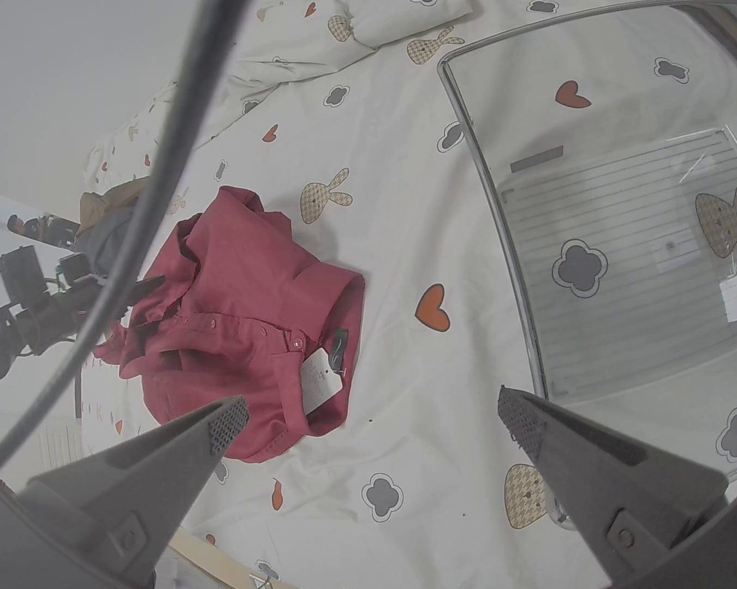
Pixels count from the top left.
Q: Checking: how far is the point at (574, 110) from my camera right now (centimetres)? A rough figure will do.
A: About 21cm
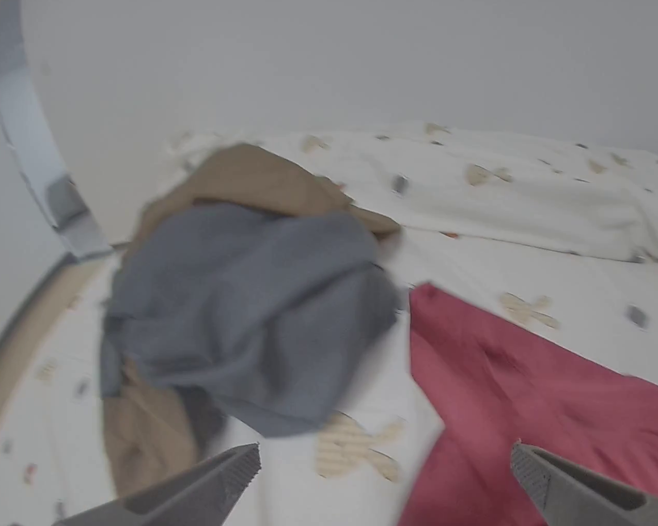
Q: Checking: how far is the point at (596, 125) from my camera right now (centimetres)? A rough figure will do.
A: About 57cm
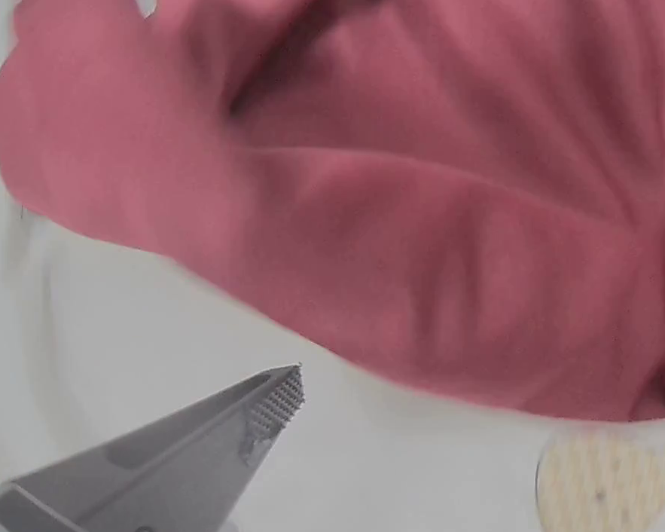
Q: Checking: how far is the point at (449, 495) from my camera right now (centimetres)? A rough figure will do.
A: About 13cm
